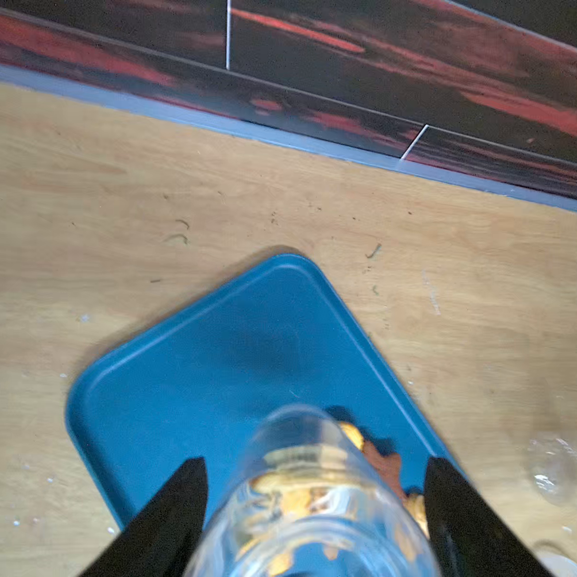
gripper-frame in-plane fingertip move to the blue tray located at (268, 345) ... left by 3.6 centimeters and down by 7.8 centimeters
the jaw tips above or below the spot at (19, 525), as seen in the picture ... above
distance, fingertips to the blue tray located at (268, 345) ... 19.0 centimeters
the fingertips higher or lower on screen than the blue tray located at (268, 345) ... lower
